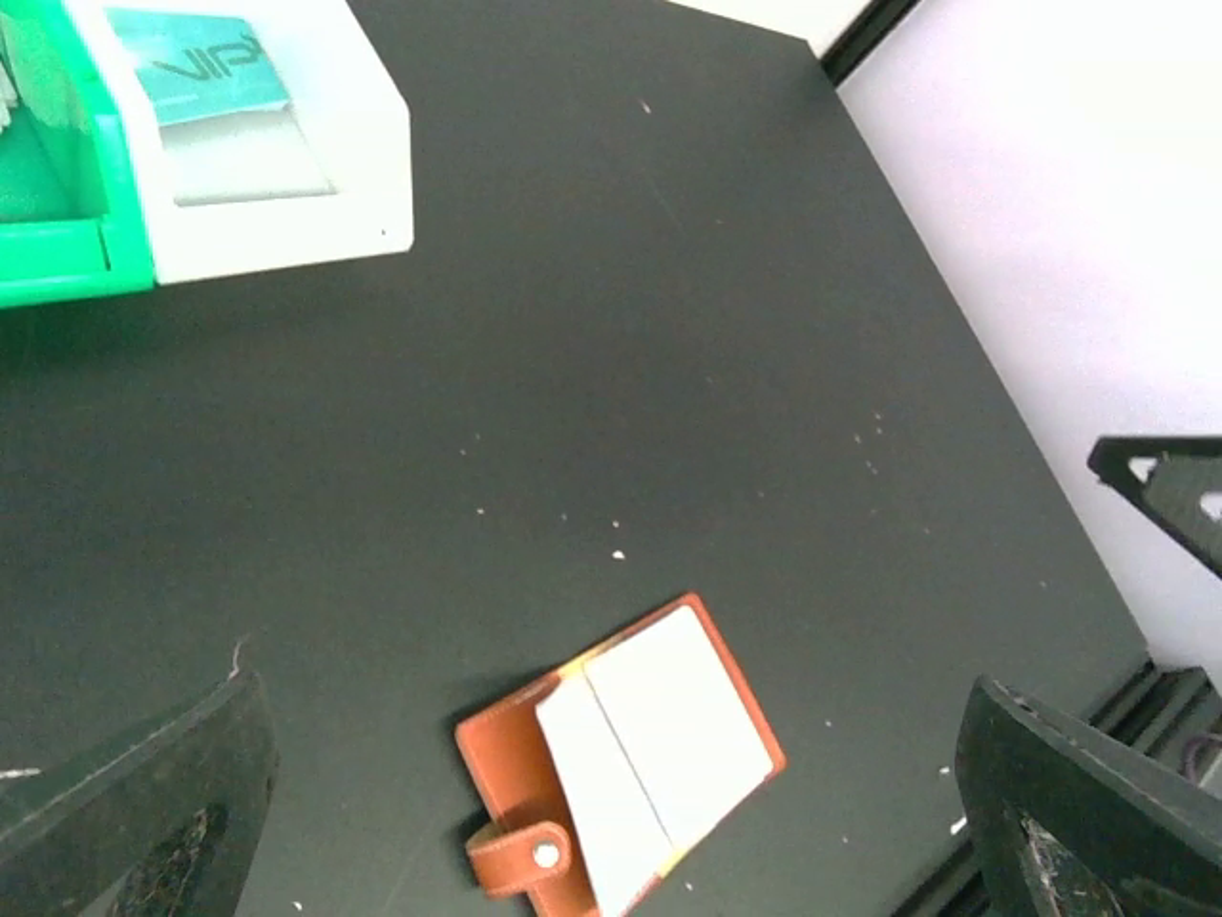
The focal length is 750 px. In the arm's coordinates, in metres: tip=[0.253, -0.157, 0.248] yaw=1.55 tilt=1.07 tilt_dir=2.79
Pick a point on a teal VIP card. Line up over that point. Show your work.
Teal VIP card: at (201, 65)
Where the gripper would land: (285, 836)
Gap right in the picture ~ -0.123 m
Gap up in the picture ~ 0.347 m
Picture right, in the arm's axes = (cos(yaw), sin(yaw)) = (cos(1.55), sin(1.55)) = (0.021, 1.000)
Picture up, in the arm's axes = (-sin(yaw), cos(yaw)) = (-1.000, 0.021)
Move = gap right * picture right + gap up * picture up = -0.123 * (0.021, 1.000) + 0.347 * (-1.000, 0.021) = (-0.350, -0.116) m
Goal = tip + move = (0.253, -0.157) + (-0.350, -0.116) = (-0.097, -0.273) m
Length of the move = sqrt((-0.350)**2 + (-0.116)**2) = 0.369 m
Already lined up (within 0.02 m)? 0.369 >= 0.02, so no
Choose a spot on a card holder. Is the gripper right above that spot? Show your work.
Card holder: at (527, 851)
Where the gripper would land: (285, 836)
Gap right in the picture ~ 0.087 m
Gap up in the picture ~ -0.002 m
Picture right, in the arm's axes = (cos(yaw), sin(yaw)) = (cos(1.55), sin(1.55)) = (0.021, 1.000)
Picture up, in the arm's axes = (-sin(yaw), cos(yaw)) = (-1.000, 0.021)
Move = gap right * picture right + gap up * picture up = 0.087 * (0.021, 1.000) + (-0.002) * (-1.000, 0.021) = (0.004, 0.087) m
Goal = tip + move = (0.253, -0.157) + (0.004, 0.087) = (0.257, -0.070) m
Length of the move = sqrt(0.004**2 + 0.087**2) = 0.087 m
Lined up (within 0.02 m)? 0.087 >= 0.02, so no
